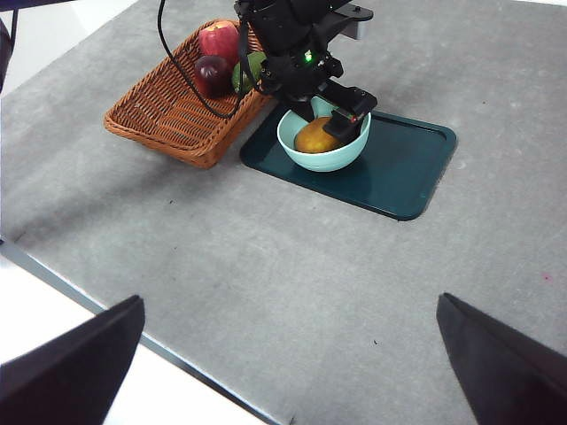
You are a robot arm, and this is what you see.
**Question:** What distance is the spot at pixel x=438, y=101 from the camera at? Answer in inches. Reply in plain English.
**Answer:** The depth of the spot at pixel x=438, y=101 is 23.0 inches.

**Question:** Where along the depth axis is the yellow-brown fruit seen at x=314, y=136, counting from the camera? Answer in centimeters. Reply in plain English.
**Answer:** The camera sees the yellow-brown fruit seen at x=314, y=136 at a depth of 51.0 centimeters.

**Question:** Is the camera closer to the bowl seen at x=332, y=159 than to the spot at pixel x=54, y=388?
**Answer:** no

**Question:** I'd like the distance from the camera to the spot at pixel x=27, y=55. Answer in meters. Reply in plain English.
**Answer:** In this image, the depth of the spot at pixel x=27, y=55 is roughly 0.803 meters.

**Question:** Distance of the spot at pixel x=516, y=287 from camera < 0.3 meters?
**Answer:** no

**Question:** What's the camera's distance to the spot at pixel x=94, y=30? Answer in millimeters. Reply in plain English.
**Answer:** Relative to the camera, the spot at pixel x=94, y=30 sits at a depth of 883 millimeters.

